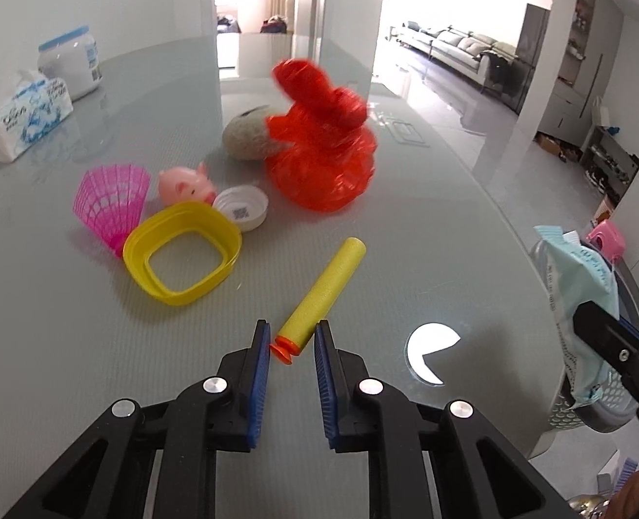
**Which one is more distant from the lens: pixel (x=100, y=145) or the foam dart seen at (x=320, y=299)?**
Pixel (x=100, y=145) is further away.

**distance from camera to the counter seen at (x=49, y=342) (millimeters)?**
That's 131 millimeters.

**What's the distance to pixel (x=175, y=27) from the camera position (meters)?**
1.423 meters, roughly.

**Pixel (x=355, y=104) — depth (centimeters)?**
About 15.4 centimeters from the camera.

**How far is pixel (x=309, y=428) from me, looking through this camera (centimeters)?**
It's 13.2 centimeters away.

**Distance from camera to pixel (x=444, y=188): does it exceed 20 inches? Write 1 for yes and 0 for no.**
0

